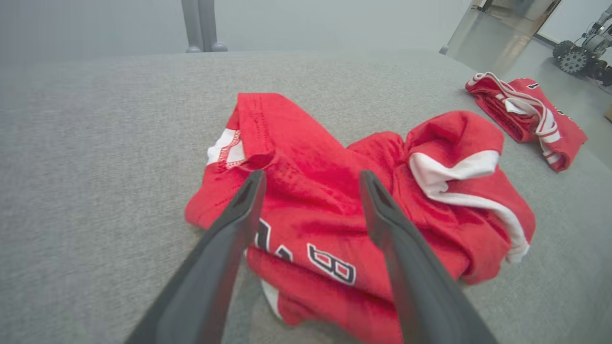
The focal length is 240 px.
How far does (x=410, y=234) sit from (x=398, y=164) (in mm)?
106

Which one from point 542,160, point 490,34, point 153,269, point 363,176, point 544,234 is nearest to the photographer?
point 363,176

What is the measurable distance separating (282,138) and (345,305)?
0.352 ft

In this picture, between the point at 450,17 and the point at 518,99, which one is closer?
the point at 518,99

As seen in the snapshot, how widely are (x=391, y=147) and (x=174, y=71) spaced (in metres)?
0.251

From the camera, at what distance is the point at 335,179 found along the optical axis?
0.156 m

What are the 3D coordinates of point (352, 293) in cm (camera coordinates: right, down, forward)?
(2.3, 6.2, 11.1)

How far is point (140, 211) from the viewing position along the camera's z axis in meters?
0.147

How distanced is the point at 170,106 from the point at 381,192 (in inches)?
8.36

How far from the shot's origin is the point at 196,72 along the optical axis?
26.7 cm

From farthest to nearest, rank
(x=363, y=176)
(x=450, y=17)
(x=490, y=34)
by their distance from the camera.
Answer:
(x=490, y=34), (x=450, y=17), (x=363, y=176)

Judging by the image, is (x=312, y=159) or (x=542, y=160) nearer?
(x=312, y=159)

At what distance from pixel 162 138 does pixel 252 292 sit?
0.141 metres

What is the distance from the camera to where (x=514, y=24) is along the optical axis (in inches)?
121.30

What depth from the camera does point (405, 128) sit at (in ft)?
0.860

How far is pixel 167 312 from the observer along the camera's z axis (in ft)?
0.168

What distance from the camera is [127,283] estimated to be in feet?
0.402

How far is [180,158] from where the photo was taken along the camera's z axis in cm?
17.9

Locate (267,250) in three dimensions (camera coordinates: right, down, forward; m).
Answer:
(-0.018, 0.041, 0.111)

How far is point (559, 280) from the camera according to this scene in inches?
7.53

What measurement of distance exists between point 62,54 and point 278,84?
0.528 m

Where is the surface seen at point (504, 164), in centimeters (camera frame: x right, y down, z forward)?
(23.1, 0.0, 26.3)

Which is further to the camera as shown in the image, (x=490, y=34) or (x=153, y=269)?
(x=490, y=34)
